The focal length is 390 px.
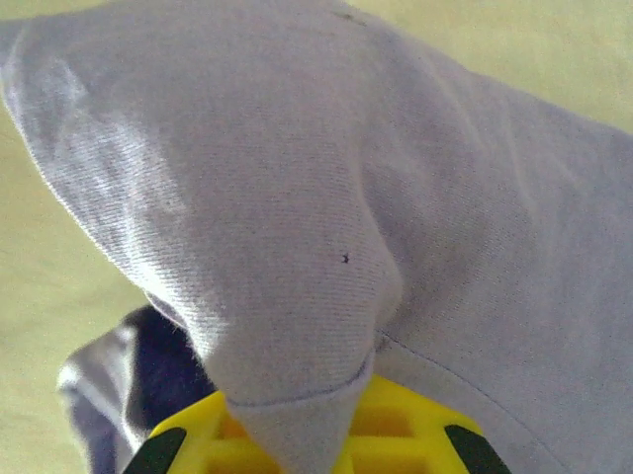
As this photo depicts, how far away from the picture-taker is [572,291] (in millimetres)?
157

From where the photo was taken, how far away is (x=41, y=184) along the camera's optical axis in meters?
0.209

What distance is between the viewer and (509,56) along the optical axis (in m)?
0.167

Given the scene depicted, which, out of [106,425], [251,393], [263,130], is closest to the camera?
[251,393]

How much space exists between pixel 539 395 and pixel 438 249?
70mm

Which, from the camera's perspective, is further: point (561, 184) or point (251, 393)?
point (561, 184)

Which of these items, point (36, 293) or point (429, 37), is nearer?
point (429, 37)

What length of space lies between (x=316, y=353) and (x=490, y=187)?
0.392 ft

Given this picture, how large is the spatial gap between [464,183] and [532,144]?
0.040 metres

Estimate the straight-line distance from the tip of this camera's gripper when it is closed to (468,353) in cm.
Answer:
8.4

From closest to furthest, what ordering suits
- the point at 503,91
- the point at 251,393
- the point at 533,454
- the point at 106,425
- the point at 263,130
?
1. the point at 251,393
2. the point at 263,130
3. the point at 533,454
4. the point at 503,91
5. the point at 106,425

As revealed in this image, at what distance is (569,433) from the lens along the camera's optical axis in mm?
149

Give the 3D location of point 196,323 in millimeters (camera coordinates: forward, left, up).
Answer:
(67, 20, -15)

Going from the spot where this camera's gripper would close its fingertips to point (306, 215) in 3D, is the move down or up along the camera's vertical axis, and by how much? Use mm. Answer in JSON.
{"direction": "up", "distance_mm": 39}

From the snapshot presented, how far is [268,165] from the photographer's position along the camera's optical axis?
78 millimetres

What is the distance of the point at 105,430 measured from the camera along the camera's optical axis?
0.634 feet

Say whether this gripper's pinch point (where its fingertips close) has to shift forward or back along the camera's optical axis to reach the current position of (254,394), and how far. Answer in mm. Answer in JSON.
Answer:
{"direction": "back", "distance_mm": 30}

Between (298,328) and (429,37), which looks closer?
(298,328)

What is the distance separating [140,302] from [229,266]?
0.492ft

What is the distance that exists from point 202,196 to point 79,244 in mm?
165

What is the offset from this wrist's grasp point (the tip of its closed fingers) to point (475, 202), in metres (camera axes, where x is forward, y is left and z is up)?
(0.057, -0.063, 0.049)

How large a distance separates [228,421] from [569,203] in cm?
16.0

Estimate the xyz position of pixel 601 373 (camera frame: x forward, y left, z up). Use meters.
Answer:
(0.153, -0.116, -0.054)

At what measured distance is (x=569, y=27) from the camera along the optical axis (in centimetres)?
16.3

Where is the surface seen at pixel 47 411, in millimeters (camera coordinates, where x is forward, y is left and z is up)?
(205, 140, -92)

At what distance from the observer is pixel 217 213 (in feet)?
0.235

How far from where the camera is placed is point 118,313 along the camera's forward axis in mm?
198
